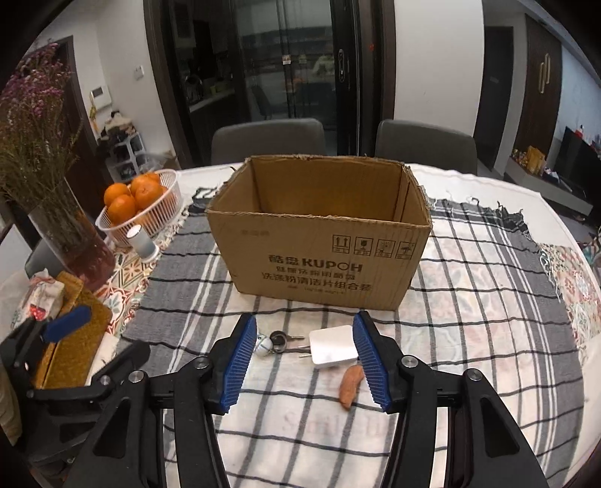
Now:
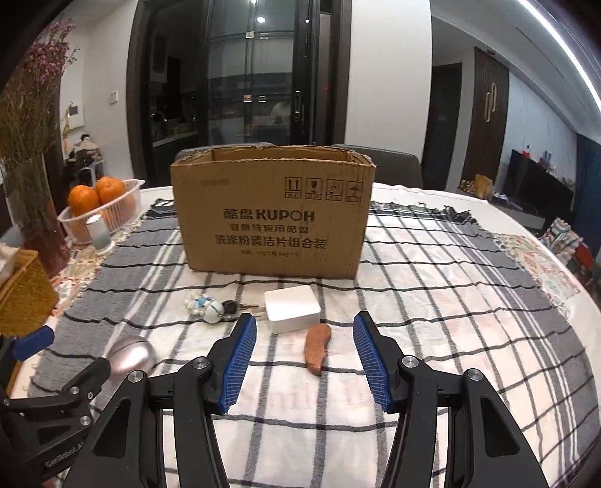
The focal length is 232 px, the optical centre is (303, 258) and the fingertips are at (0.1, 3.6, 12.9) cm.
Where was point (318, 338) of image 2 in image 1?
[353, 379]
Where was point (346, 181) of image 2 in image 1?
[398, 241]
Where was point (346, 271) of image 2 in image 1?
[389, 305]
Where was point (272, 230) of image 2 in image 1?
[318, 274]
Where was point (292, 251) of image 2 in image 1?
[338, 290]
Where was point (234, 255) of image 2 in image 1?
[281, 287]
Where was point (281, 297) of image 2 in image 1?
[324, 339]
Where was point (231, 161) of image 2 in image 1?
[273, 215]
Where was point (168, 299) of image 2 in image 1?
[220, 325]
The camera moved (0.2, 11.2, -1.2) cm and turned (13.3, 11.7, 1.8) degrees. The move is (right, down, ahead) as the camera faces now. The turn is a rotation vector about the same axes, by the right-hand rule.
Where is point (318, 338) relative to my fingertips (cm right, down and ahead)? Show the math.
Same point in image 1: (353, 379)
Lens distortion: too large to triangulate
Depth by eye ≈ 21.6 cm
Right of the camera ≈ 1.4 cm
Down from the camera ≈ 7.8 cm
Offset = (right, down, depth) − fingertips = (1.4, 7.8, 21.6) − (0.1, 3.6, 12.9) = (1.3, 4.2, 8.7) cm
Between the fingers? no
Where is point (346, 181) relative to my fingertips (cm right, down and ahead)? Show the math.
Same point in image 1: (398, 241)
Lens distortion: small
With the camera's turn undone = (398, 241) rotated by (-13.3, -11.7, -1.8) degrees = (347, 293)
Disparity in y = 293 − 181 = 112 px
Pixels from centre = 293 − 258 = 35 px
Depth = (focal length × move down − pixels from centre × move ahead) ÷ disparity = (232 × 11.2 − 35 × (-1.2)) ÷ 112 = (2598.4 − (-42)) ÷ 112 = 2640.4 ÷ 112 = 23.6 cm
Right of the camera ≈ 4.6 cm
Down from the camera ≈ -8.3 cm
Offset = (right, down, depth) − fingertips = (4.6, -8.3, 23.6) − (0.1, 3.6, 12.9) = (4.5, -11.9, 10.7) cm
Between the fingers? no
